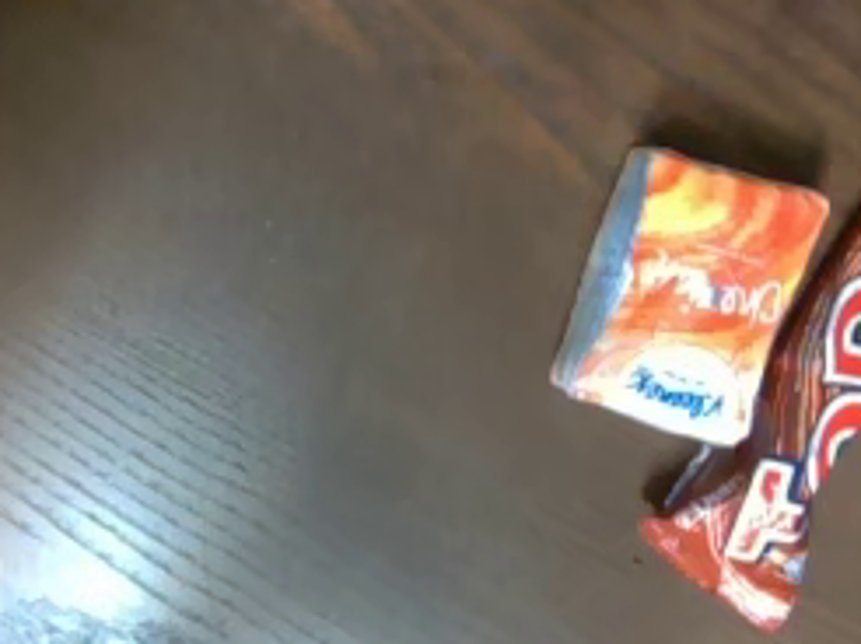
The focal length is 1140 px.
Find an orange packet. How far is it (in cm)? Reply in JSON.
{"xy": [705, 236], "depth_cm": 30.8}
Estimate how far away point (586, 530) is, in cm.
36.2
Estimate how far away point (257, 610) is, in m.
0.376
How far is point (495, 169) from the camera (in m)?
0.340
